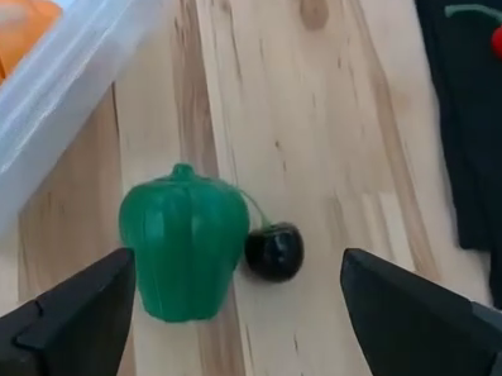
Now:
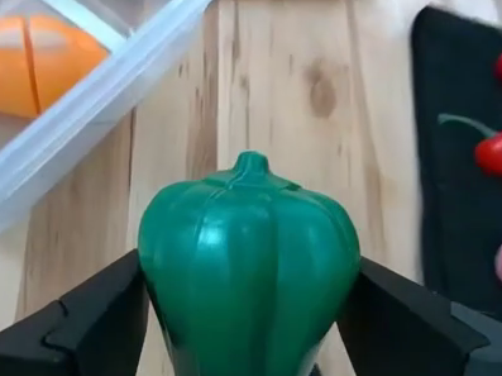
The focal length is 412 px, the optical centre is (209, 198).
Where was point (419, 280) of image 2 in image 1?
[445, 187]
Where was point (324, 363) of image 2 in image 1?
hidden
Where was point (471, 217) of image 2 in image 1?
[495, 111]
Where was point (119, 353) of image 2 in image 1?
on the gripper
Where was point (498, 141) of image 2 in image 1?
out of view
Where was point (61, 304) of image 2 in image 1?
on the gripper
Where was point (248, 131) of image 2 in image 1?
[237, 57]
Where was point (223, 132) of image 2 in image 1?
[210, 62]
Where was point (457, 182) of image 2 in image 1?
[474, 77]
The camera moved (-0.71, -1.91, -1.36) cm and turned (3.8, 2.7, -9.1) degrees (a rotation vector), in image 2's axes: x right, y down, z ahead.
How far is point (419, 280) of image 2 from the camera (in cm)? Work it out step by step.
Match in image 1: (445, 187)
Lens distortion: small
Corrected for the turn = (445, 187) rotated by (-3.8, -2.7, 9.1) degrees = (417, 249)
Disparity in y = 249 - 280 = -31 px
Pixels from centre = 249 - 198 = 51 px
Depth = (focal length · move down - pixels from centre · move ahead) / disparity = (412 · (-1.91) - 51 · (-1.36)) / (-31) = (-786.92 - (-69.36)) / (-31) = -717.56 / (-31) = 23.1 cm
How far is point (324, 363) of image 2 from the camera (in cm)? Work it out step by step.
Match in image 1: hidden, so can't triangulate
Estimated depth ≈ 20.3 cm
